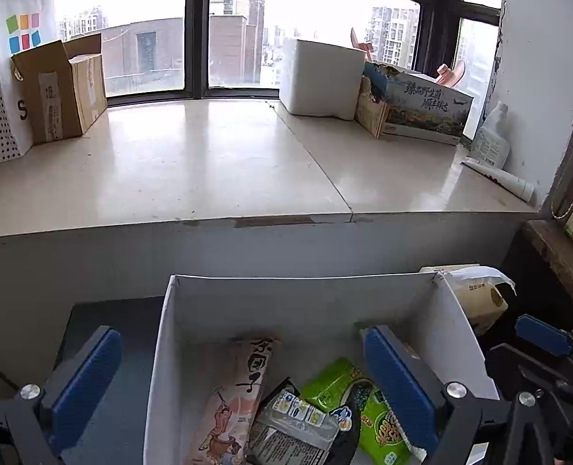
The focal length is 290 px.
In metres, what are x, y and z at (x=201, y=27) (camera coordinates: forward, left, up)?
(0.586, 0.192, 0.521)

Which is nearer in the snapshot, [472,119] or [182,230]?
[182,230]

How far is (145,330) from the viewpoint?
0.319m

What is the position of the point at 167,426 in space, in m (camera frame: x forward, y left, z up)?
(0.187, 0.092, -0.159)

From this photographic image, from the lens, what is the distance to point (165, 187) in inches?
13.45

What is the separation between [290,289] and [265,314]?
41 millimetres

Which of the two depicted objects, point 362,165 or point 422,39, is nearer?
point 362,165

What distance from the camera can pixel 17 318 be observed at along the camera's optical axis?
307 mm

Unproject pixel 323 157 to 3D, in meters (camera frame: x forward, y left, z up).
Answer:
(0.467, -0.062, 0.123)

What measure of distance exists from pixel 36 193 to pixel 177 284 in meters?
0.279

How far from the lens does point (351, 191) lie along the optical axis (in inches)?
15.39

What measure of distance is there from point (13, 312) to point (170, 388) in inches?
13.18

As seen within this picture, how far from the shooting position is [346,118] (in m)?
0.657

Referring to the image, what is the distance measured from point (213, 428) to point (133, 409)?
9.6 cm

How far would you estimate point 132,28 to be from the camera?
0.549 m

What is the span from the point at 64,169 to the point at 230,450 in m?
0.449

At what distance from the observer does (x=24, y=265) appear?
0.850 ft

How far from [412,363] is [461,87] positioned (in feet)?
3.098

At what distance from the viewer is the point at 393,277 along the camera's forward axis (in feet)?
0.951

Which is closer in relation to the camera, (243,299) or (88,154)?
(243,299)

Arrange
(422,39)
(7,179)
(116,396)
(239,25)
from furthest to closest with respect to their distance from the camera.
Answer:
(422,39) → (239,25) → (7,179) → (116,396)

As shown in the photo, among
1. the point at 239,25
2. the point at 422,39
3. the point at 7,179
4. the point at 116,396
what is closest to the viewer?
the point at 116,396

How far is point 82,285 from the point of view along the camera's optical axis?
30.6cm
